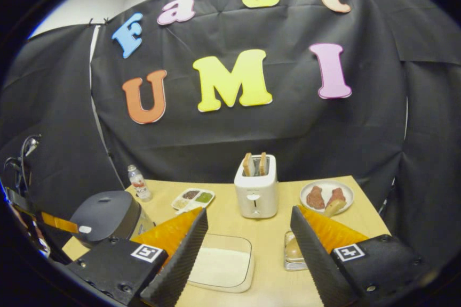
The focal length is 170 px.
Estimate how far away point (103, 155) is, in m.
0.860
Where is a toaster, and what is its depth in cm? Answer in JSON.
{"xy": [257, 186], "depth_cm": 48.0}
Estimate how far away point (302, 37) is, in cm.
65.2
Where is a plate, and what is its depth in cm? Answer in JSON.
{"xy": [328, 184], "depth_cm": 61.3}
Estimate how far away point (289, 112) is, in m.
0.759
